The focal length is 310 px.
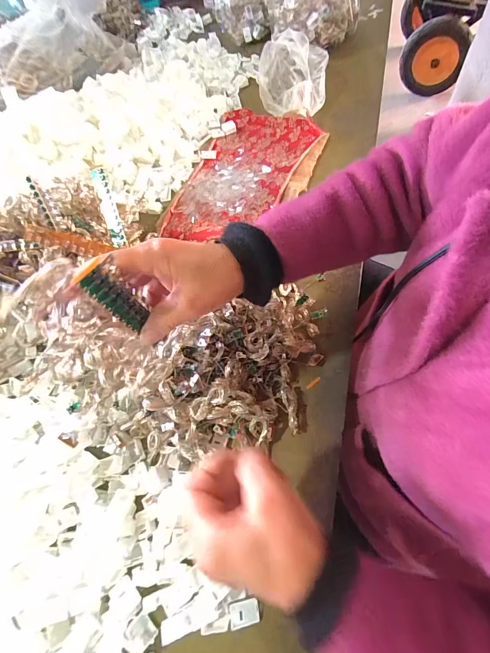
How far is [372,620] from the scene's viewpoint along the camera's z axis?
230mm

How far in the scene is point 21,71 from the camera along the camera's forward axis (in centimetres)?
59.0

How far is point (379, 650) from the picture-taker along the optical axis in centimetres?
21.9

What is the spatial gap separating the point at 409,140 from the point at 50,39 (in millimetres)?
703

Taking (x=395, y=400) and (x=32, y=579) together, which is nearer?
(x=395, y=400)

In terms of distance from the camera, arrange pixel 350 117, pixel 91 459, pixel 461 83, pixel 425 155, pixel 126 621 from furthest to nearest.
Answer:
pixel 461 83
pixel 350 117
pixel 91 459
pixel 126 621
pixel 425 155

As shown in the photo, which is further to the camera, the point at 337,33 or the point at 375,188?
the point at 337,33

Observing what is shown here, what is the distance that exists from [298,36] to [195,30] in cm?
37.0

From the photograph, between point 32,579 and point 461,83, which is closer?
point 32,579

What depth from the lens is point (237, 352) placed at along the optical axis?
38.7cm

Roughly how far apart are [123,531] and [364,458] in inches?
10.70

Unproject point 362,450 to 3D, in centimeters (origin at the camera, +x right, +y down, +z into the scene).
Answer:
(14.9, 14.5, 37.4)

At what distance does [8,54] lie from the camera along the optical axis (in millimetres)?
568

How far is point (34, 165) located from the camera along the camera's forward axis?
0.562 m

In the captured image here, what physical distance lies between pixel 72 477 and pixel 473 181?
0.497 metres

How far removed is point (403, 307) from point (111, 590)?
0.405m

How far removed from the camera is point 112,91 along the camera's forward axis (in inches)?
22.84

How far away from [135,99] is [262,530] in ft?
2.222

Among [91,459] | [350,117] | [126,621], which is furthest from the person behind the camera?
[350,117]

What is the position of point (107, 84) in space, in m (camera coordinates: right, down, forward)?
(-0.242, -0.454, 0.588)

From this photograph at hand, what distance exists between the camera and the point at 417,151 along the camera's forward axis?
265 mm

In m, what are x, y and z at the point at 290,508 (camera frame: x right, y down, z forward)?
(0.037, 0.124, 0.230)

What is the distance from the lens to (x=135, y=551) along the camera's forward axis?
37.7cm
